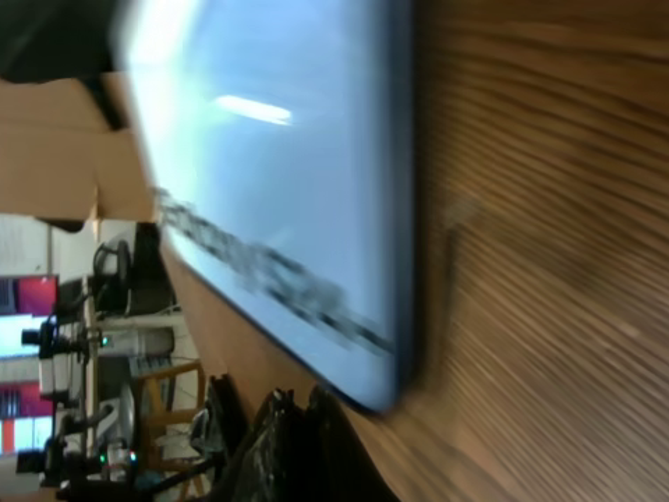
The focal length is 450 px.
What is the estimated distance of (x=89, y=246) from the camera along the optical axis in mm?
3464

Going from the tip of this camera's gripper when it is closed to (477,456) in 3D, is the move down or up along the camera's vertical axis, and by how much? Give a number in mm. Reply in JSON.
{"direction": "down", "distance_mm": 56}

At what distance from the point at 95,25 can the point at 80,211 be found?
723mm

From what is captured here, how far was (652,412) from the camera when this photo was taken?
0.476 feet

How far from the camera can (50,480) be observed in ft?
4.404

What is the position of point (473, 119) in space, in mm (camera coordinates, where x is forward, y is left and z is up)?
(205, -62, 59)

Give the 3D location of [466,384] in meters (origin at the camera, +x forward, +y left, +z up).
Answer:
(0.207, -0.059, -0.060)

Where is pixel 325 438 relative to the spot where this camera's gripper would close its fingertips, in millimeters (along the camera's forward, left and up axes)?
(-25, -3, 5)

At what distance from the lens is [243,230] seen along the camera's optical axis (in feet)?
0.214

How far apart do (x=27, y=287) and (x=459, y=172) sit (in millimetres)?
2615

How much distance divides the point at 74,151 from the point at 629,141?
0.735 m

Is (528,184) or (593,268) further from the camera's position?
(528,184)

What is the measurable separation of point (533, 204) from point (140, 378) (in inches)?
79.41

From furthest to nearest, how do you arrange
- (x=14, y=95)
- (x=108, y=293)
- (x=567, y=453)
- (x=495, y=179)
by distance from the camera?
(x=108, y=293)
(x=14, y=95)
(x=495, y=179)
(x=567, y=453)

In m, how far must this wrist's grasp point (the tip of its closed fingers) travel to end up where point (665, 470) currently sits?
0.120

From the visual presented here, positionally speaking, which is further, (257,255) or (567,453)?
(567,453)

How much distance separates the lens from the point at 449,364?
0.708 feet

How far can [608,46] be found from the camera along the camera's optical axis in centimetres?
15.6

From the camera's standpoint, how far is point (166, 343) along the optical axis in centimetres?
330.0

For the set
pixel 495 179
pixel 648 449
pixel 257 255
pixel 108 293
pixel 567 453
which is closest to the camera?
pixel 257 255

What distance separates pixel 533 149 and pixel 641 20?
0.168 ft

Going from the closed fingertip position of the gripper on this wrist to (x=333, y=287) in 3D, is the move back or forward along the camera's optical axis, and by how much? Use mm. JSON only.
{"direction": "back", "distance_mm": 44}

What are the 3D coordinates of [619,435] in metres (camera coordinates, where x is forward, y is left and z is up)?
(0.153, -0.094, -0.061)

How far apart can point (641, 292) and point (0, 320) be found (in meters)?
2.720

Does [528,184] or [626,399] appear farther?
[528,184]

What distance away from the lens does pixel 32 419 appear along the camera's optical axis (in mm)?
2403

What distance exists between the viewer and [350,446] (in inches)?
2.67
